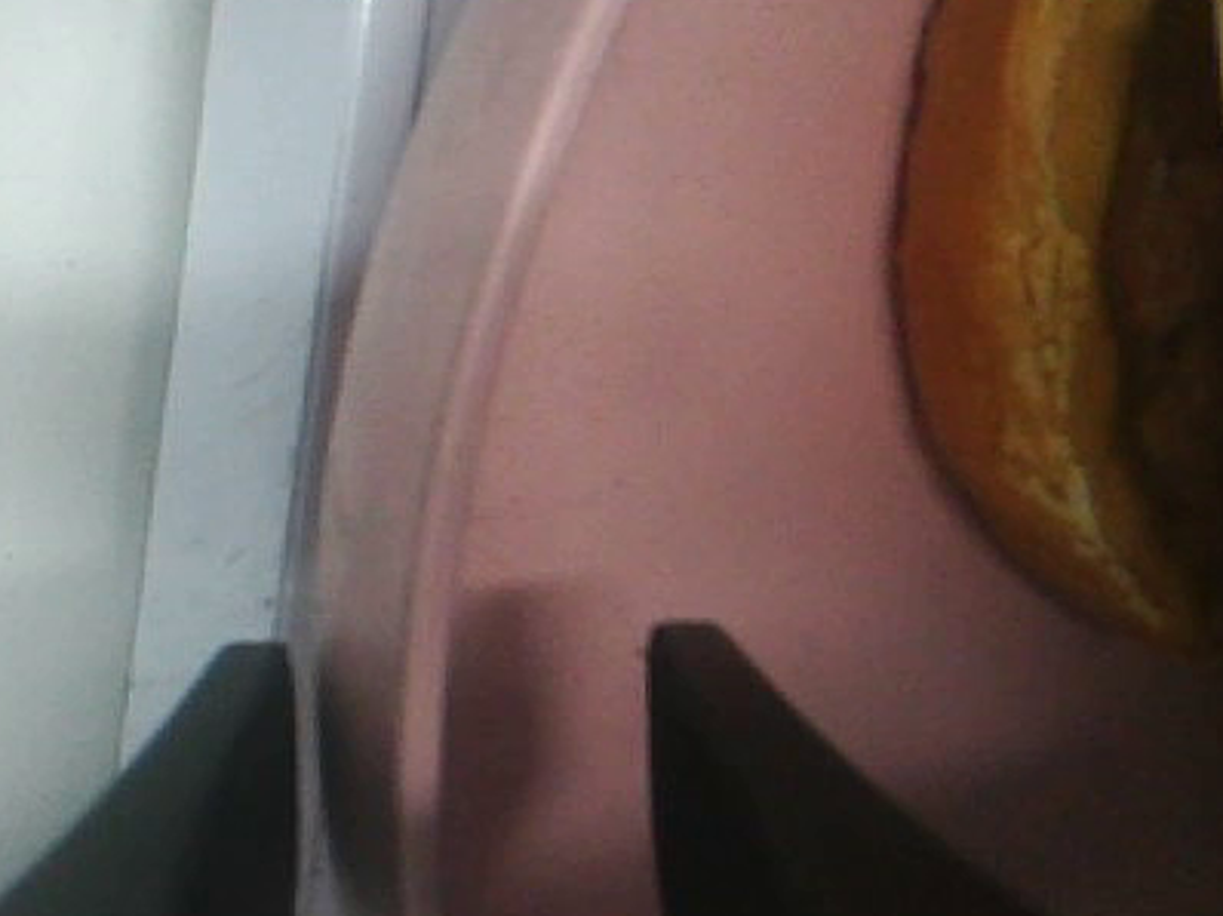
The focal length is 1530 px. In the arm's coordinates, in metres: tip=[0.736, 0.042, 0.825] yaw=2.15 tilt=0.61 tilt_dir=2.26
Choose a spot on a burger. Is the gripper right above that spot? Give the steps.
Burger: pixel (1132, 210)
Going straight down, the gripper lands at: (231, 566)
Error right in the image ≈ 0.074 m
Error up in the image ≈ 0.034 m
Image right, in the arm's axes = (cos(yaw), sin(yaw)) = (cos(2.15), sin(2.15)) = (-0.547, 0.837)
Image up, in the arm's axes = (-sin(yaw), cos(yaw)) = (-0.837, -0.547)
Move = error right · image right + error up · image up = 0.074 · (-0.547, 0.837) + 0.034 · (-0.837, -0.547) = (-0.069, 0.043) m
Target = tip + move = (0.736, 0.042) + (-0.069, 0.043) = (0.667, 0.085) m
Length of the move = √((-0.069)² + 0.043²) = 0.081 m
Lined up (within 0.02 m)? 0.081 ≥ 0.02, so no
